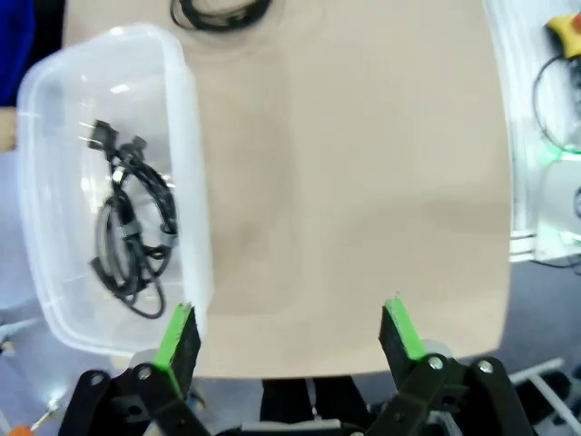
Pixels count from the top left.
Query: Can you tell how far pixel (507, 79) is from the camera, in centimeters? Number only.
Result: 45.4
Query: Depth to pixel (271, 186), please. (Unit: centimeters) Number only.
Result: 37.5
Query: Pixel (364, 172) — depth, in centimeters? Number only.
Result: 36.4
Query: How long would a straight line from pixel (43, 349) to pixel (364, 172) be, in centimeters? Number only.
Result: 224.6
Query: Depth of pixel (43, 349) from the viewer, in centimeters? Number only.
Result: 158.5
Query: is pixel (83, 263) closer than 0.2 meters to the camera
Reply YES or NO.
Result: NO.
